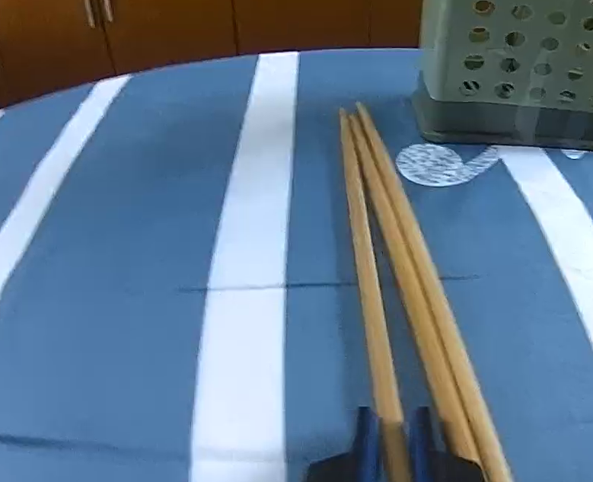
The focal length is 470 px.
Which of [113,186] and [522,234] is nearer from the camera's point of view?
[522,234]

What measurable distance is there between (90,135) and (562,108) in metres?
0.277

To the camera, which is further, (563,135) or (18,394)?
(563,135)

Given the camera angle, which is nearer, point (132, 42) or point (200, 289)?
point (200, 289)

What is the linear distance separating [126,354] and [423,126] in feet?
0.585

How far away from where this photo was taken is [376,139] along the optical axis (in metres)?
0.223

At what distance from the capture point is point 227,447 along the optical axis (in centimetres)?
12.4

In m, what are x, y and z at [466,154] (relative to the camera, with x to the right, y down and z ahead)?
(0.083, -0.045, 0.220)

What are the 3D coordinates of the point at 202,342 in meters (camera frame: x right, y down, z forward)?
(-0.032, 0.033, 0.152)

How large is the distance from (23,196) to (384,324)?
0.217 m

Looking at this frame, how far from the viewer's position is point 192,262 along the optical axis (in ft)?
0.592

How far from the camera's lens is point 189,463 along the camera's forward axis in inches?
4.77

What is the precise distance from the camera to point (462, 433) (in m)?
0.114

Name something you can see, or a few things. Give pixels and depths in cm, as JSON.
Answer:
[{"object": "green perforated utensil holder", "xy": [556, 34], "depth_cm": 18.2}, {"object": "blue striped tablecloth", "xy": [90, 285], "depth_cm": 17.8}]

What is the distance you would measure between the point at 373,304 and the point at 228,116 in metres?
0.161

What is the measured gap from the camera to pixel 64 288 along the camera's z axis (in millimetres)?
179

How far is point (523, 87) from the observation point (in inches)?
8.08

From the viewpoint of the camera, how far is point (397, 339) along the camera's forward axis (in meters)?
0.145
